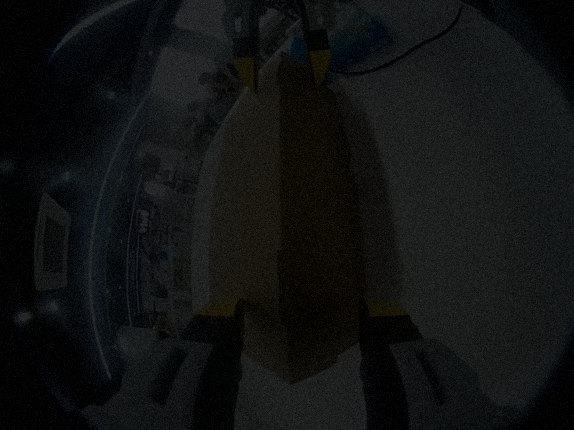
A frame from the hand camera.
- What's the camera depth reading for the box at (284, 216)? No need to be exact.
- Approximately 11 centimeters
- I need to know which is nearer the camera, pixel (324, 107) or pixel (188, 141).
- Pixel (324, 107)
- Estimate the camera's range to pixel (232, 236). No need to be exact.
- Approximately 15 centimeters
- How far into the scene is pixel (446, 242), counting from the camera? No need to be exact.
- Approximately 11 centimeters
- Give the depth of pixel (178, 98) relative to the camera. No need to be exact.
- Approximately 341 centimeters
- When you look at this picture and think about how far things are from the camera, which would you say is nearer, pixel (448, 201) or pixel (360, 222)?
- Pixel (448, 201)
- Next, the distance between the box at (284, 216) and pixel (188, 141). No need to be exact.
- Approximately 415 centimeters
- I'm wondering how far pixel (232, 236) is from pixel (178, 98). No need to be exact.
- Approximately 543 centimeters
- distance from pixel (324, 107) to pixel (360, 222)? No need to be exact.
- Approximately 13 centimeters
